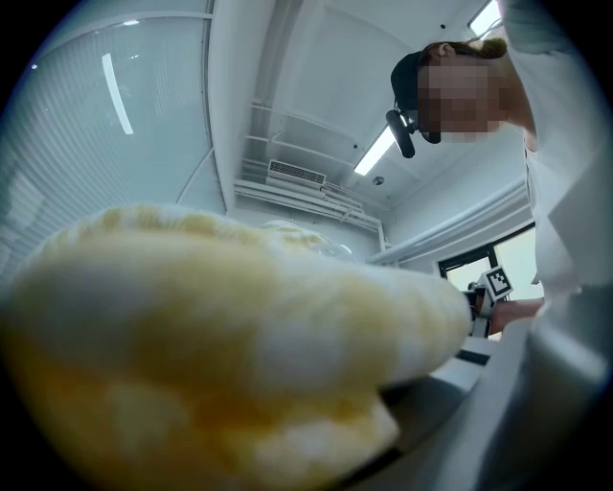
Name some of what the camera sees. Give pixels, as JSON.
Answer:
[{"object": "yellow cloth", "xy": [220, 336]}]

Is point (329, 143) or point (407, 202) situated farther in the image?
point (407, 202)

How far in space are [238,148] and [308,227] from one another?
1778 mm

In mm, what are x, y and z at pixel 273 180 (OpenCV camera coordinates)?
(-541, -1010, 2103)

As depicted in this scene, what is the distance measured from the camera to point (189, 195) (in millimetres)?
963

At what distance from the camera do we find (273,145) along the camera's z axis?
6.785 feet

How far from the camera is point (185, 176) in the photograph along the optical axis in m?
0.84

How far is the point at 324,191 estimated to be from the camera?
2460 mm

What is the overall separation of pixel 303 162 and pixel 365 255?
2.25m

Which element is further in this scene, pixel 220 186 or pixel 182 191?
pixel 220 186

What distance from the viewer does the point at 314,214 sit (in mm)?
2951

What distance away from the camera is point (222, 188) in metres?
1.62

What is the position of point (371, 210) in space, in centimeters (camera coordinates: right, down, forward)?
(143.3, -81.7, 313.3)

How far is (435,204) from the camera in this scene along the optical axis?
6.385ft

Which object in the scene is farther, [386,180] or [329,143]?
[386,180]

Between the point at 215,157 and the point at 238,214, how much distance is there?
1231 mm

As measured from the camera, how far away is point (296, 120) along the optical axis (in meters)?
1.74

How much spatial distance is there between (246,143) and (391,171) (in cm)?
256.3
